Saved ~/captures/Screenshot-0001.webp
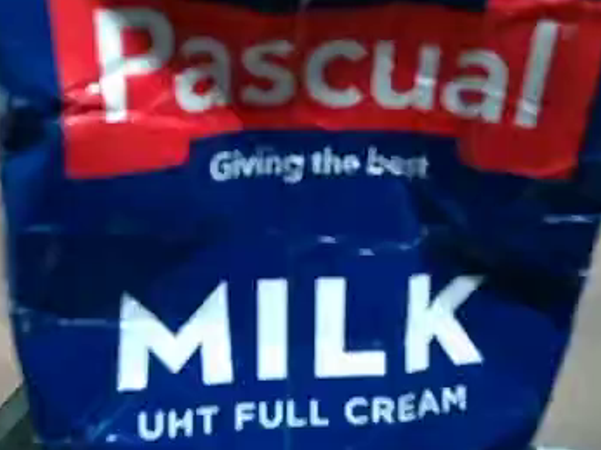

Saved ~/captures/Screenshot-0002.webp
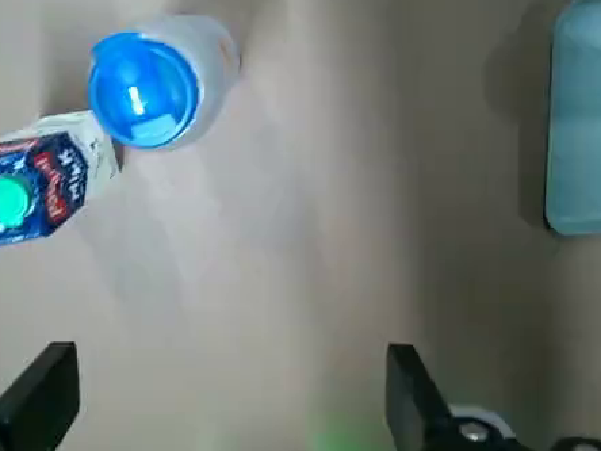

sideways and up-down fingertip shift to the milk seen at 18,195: 170 mm to the left; 12 mm up
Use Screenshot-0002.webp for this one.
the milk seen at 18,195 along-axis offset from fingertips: 217 mm
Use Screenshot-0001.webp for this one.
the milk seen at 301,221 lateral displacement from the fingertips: 9 mm to the right
